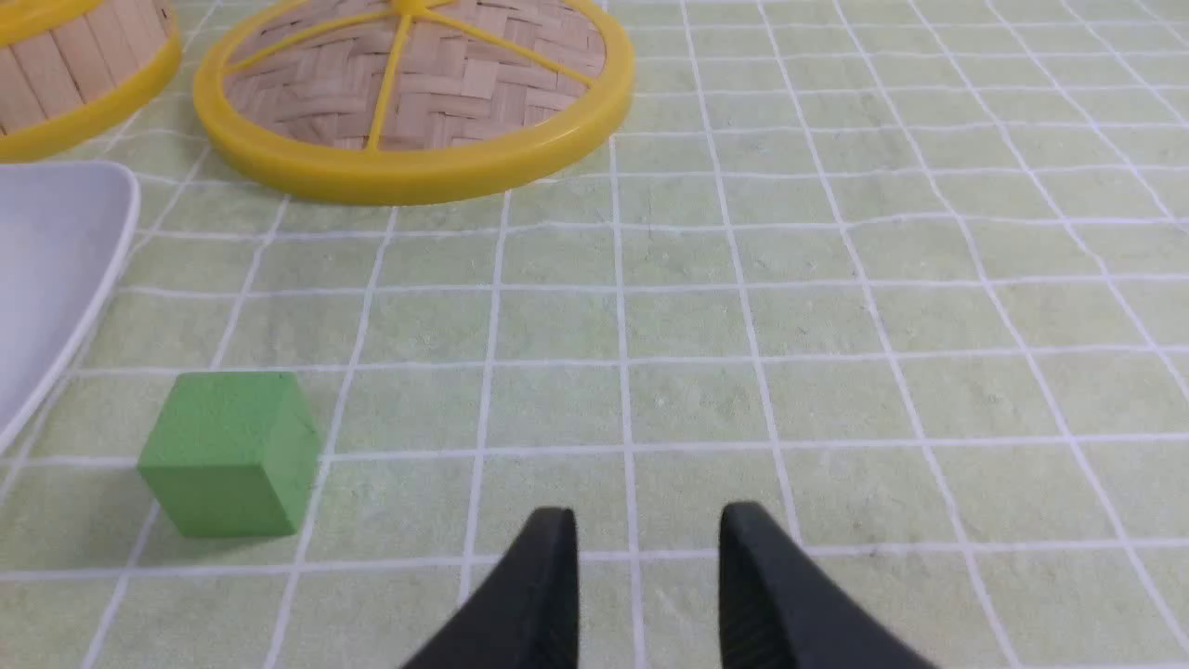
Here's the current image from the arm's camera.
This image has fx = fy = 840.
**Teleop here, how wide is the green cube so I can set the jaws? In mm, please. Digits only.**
49

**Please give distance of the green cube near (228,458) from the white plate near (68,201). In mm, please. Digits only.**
191

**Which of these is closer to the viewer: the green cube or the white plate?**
green cube

